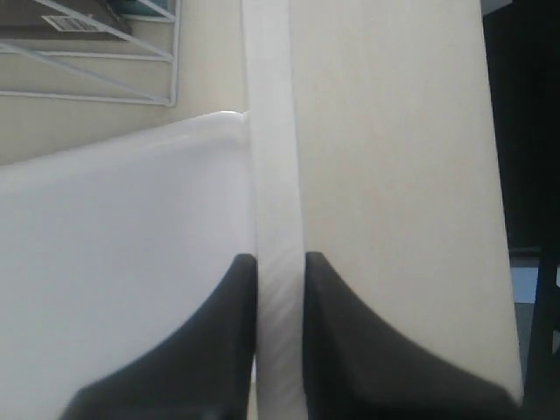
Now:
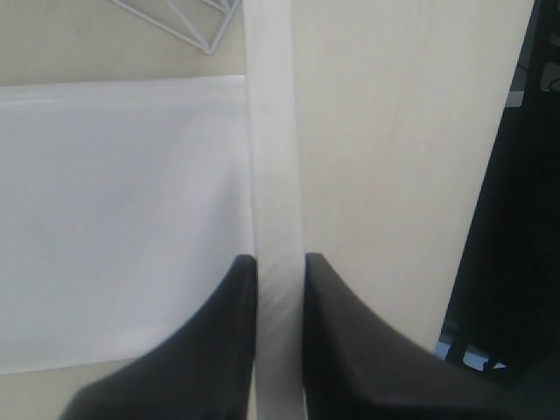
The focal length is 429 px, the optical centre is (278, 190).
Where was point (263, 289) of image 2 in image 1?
moved
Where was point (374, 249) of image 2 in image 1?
[408, 221]
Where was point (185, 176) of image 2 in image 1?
[199, 227]
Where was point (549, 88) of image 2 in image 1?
out of view
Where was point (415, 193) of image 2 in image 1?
[426, 149]
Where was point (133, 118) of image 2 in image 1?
[130, 195]
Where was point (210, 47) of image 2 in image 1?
[170, 100]
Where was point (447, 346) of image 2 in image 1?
[534, 270]
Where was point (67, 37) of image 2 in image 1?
[44, 148]
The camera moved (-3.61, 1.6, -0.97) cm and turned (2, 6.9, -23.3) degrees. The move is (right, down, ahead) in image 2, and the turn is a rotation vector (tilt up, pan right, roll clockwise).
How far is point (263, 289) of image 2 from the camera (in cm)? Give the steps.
In image 1: it moved, so can't triangulate
Depth by eye ≈ 10.8 cm
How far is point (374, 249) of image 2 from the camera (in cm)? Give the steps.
In image 1: (408, 221)
Lens distortion: small
Without the rotation = (408, 221) rotated by (-2, -6.9, 23.3) degrees = (330, 272)
Shift in x = 330 − 374 = -44 px
Pixels from centre = 330 − 278 = 52 px
Depth = (focal length × move right − pixels from centre × move ahead) / shift = (429 × (-3.61) − 52 × (-0.97)) / (-44) = (-1548.69 − (-50.44)) / (-44) = -1498.25 / (-44) = 34.1 cm
